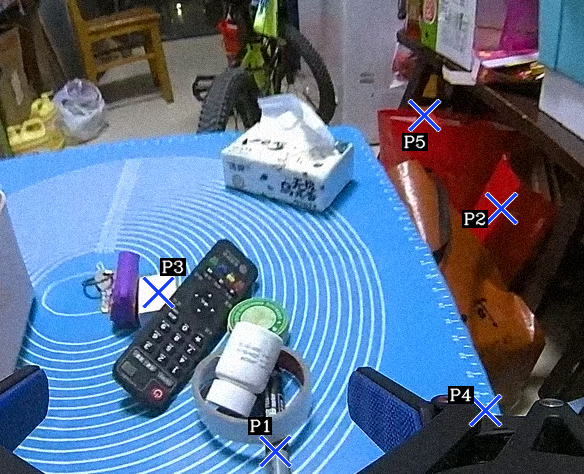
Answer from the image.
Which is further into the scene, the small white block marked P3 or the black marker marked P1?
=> The small white block.
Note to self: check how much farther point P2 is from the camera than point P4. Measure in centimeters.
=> About 53.9 cm.
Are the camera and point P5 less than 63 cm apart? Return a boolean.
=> False
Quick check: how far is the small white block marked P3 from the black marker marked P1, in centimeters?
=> About 17.8 cm.
